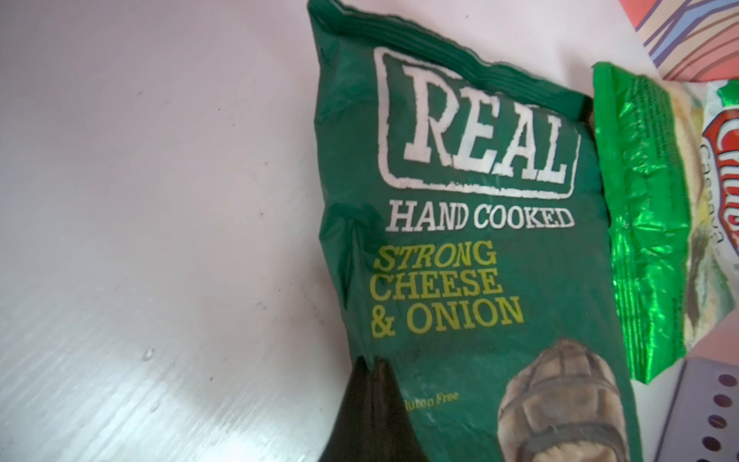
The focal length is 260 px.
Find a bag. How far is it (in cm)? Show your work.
Location: (671, 169)
Edge pixels: (666, 82), (666, 367)
Size in pixels = 367 − 82 = 285 px
Physical size ≈ 16.4 cm
Distance = focal length × physical size ÷ size in pixels = 260 × 16.4 ÷ 285 = 15.0 cm
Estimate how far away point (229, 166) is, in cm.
10.3
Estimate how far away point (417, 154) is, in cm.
10.4
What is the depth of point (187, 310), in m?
0.096
